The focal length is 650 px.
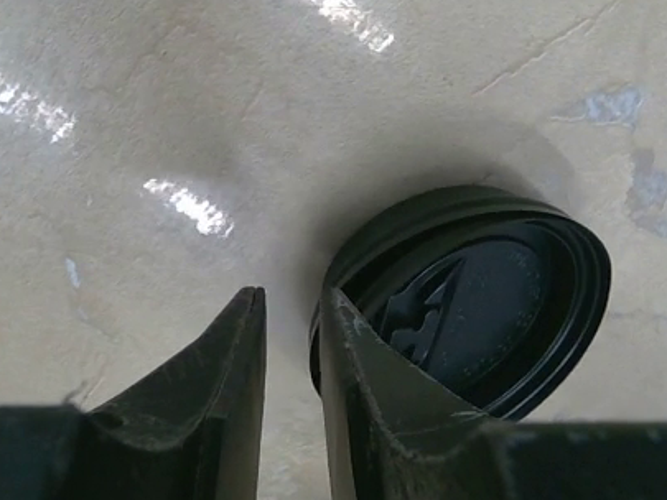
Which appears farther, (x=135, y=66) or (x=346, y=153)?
(x=346, y=153)

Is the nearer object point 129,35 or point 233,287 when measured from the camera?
point 129,35

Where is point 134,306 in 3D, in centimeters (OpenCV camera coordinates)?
(-5.8, 1.6, 18.6)

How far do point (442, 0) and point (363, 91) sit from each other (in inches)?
1.17

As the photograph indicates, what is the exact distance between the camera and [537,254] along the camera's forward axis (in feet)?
0.639

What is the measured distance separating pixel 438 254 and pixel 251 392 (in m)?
0.091

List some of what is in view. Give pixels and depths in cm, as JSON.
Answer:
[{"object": "loose black lid", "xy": [483, 305], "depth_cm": 19.9}]

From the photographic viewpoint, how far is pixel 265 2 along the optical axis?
5.92 inches

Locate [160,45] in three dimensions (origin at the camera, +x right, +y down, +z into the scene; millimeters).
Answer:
(-41, -49, 149)

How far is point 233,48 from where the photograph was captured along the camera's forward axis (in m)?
0.154

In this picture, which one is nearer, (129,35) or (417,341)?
(129,35)

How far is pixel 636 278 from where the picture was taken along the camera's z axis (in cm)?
23.3

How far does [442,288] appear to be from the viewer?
0.185 meters

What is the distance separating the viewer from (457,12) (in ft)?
0.538

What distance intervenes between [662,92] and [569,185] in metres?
0.037

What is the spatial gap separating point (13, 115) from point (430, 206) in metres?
0.110

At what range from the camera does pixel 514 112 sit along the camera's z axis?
184 millimetres

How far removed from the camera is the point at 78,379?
194 millimetres
